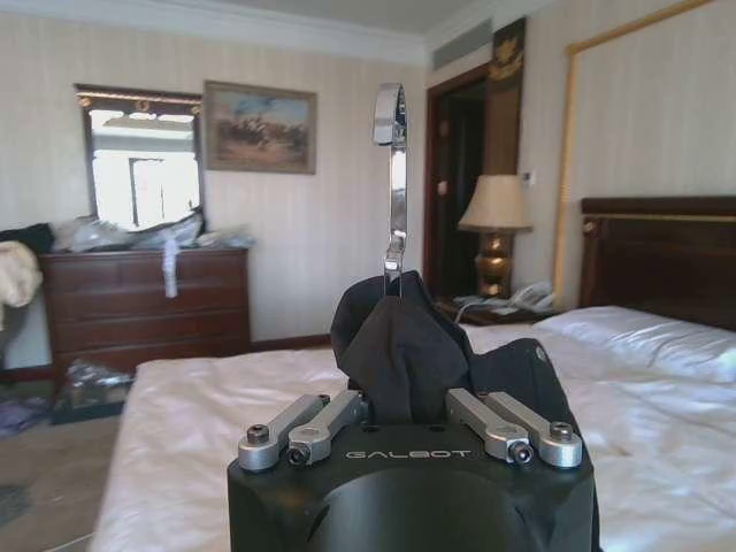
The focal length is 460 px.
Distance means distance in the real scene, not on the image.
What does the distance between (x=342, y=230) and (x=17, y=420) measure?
242.4cm

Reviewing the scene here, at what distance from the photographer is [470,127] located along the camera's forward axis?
3.793 metres

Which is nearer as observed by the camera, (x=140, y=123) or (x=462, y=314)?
(x=462, y=314)

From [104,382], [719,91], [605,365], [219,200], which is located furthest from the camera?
[219,200]

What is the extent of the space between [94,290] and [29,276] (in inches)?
14.48

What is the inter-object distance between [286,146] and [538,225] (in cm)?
193.4

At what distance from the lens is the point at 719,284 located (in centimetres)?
178.0

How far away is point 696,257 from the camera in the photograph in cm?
185.2

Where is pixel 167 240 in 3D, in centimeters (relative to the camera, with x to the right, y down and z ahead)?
(-124.9, -25.3, 276.7)

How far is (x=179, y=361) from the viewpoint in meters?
1.522

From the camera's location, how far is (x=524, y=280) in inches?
112.77

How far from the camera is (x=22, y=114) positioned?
2.798 m

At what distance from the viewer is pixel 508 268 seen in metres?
2.743

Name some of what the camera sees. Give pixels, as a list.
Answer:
- hanger [399, 193]

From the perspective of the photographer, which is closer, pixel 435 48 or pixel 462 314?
pixel 462 314

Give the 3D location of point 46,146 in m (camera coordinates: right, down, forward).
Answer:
(-2.076, -0.868, 2.869)

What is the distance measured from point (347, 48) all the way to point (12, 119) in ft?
7.631

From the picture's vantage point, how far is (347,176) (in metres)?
3.690
